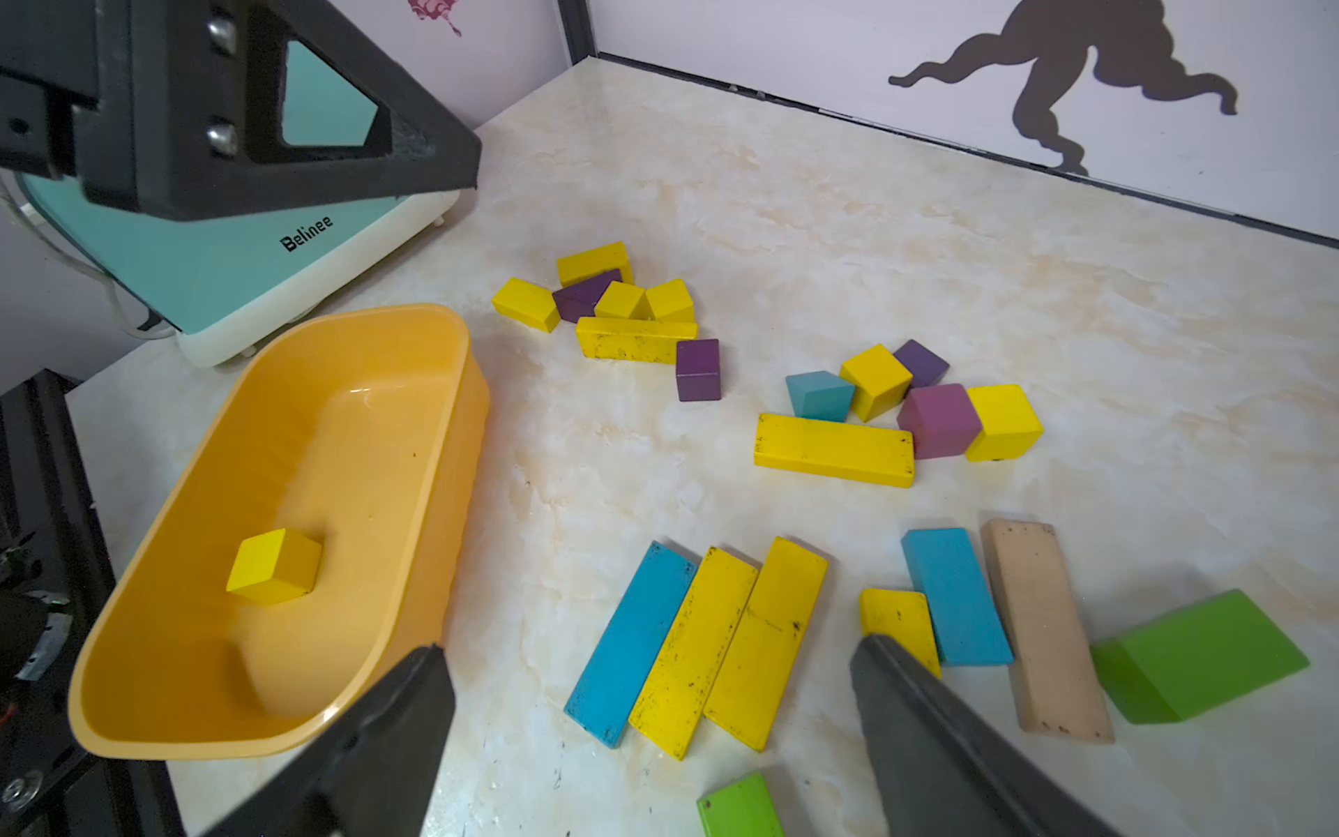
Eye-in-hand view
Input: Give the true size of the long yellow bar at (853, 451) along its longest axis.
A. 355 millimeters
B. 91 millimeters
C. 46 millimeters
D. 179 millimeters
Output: B
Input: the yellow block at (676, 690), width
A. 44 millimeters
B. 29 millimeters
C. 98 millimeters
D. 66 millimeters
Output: B
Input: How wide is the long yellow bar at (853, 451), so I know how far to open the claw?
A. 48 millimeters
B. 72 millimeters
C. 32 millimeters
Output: C
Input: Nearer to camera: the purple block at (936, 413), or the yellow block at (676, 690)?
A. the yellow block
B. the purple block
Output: A
